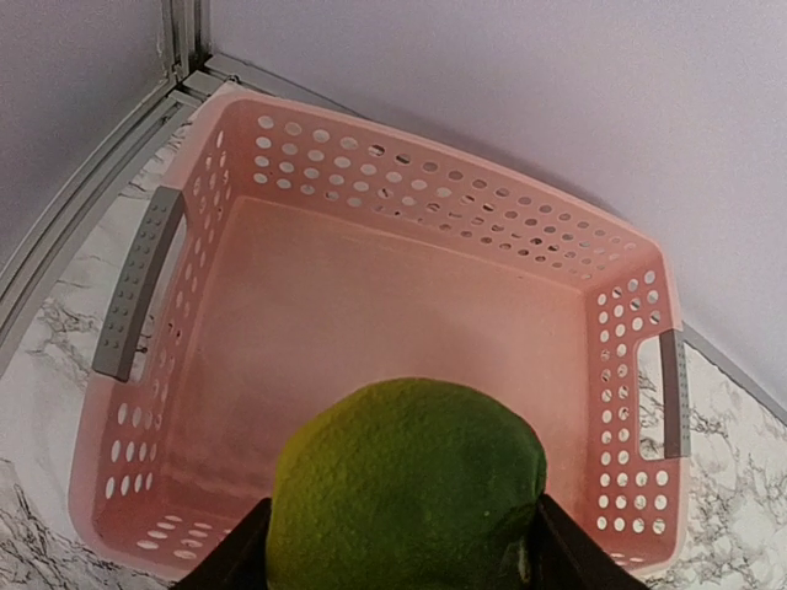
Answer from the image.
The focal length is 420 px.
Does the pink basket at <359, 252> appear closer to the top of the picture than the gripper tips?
Yes.
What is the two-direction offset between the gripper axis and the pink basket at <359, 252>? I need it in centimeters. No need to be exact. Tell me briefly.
3 cm to the left and 1 cm up.
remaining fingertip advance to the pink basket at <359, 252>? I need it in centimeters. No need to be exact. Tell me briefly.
Approximately 19 cm.
